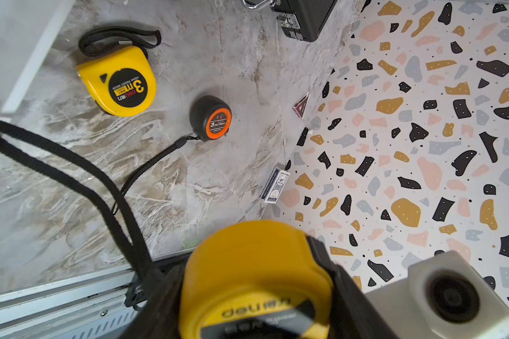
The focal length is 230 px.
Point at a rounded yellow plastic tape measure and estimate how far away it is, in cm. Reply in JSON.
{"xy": [256, 288], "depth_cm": 7.0}
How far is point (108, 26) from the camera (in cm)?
20.8
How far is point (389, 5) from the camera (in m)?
0.62
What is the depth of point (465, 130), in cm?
51.7
